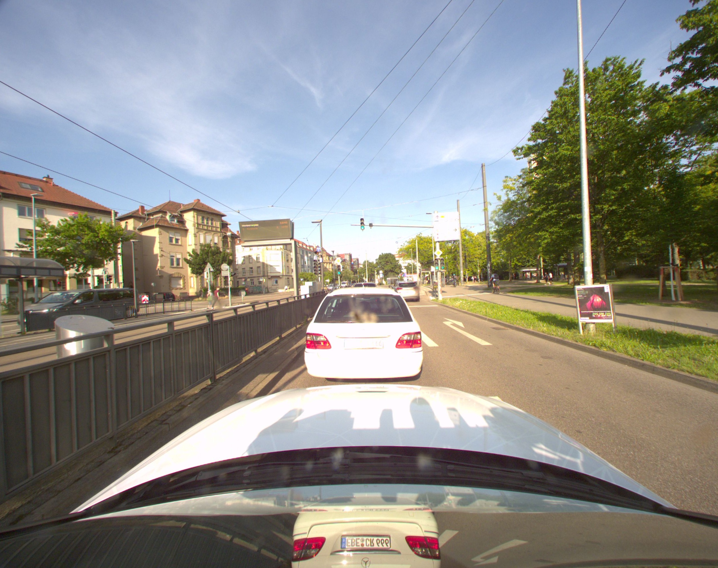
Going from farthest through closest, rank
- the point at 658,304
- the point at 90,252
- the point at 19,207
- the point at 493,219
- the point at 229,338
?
1. the point at 19,207
2. the point at 90,252
3. the point at 493,219
4. the point at 658,304
5. the point at 229,338

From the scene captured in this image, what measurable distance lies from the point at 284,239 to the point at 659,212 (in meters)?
15.0

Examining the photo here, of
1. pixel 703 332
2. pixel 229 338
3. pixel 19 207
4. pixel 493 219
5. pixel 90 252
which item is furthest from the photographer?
pixel 19 207

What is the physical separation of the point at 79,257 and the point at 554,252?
43.4m

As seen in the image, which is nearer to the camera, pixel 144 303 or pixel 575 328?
pixel 575 328

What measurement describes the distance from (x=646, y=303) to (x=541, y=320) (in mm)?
5370

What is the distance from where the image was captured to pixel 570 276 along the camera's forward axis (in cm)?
2890

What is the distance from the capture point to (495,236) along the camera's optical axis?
75.7 ft

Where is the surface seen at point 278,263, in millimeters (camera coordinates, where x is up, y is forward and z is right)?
(5275, 75301, -23936)

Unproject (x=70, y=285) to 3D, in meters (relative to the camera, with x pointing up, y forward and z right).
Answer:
(-0.42, 33.05, -36.08)

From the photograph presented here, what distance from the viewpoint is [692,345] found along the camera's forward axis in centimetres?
486

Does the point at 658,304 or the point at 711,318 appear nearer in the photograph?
the point at 711,318

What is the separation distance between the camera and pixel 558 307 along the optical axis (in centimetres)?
1115

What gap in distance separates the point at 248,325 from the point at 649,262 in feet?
239

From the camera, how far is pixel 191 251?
135 feet

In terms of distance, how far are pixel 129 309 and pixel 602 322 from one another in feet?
71.5

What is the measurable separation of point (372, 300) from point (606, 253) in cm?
1861

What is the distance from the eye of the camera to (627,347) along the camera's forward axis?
205 inches

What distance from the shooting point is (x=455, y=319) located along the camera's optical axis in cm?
1085

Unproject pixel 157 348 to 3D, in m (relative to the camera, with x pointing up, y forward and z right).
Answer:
(-0.66, 2.75, -2.11)

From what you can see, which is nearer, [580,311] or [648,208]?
[580,311]

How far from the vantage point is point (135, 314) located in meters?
15.8

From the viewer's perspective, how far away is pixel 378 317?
145 inches
